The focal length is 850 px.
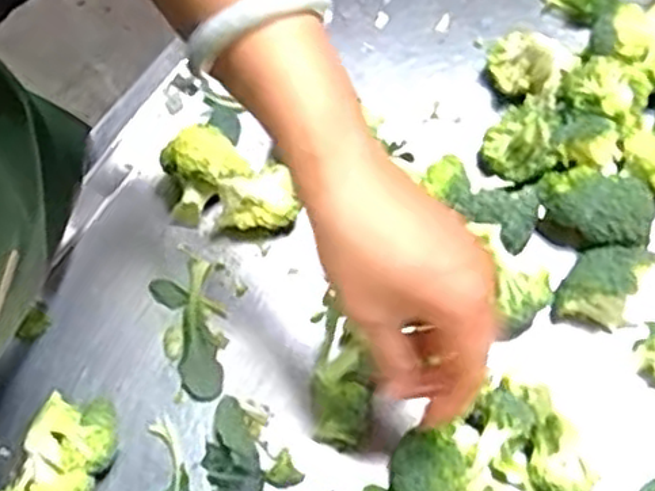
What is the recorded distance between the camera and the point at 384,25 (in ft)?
2.146

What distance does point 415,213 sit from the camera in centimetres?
37.8

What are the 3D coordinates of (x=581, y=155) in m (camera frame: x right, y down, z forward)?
(0.164, -0.058, 0.547)

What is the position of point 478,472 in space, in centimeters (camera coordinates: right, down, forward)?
(8.4, 12.5, 47.5)

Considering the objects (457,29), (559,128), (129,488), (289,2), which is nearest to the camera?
(289,2)

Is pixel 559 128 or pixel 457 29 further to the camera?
pixel 457 29

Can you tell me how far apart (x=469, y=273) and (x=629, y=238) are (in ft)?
0.659

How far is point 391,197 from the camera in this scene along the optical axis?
37.4 centimetres

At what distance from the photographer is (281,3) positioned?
36.0 centimetres

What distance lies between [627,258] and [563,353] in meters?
0.079

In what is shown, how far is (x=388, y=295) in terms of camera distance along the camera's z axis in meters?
0.370

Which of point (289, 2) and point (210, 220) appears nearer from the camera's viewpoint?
point (289, 2)

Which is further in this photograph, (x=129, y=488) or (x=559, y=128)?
(x=559, y=128)

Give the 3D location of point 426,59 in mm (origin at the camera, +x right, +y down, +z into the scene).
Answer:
(75, -141, 639)

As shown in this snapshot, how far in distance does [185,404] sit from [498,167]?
256 millimetres

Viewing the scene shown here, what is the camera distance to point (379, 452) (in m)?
0.518

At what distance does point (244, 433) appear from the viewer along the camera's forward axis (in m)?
0.513

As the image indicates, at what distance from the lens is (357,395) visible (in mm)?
498

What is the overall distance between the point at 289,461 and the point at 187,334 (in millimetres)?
104

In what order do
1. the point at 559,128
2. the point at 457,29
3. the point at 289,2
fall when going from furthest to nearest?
the point at 457,29 → the point at 559,128 → the point at 289,2

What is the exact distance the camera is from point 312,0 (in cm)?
37.1

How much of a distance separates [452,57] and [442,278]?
31.4 centimetres

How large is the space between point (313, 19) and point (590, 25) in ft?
1.091
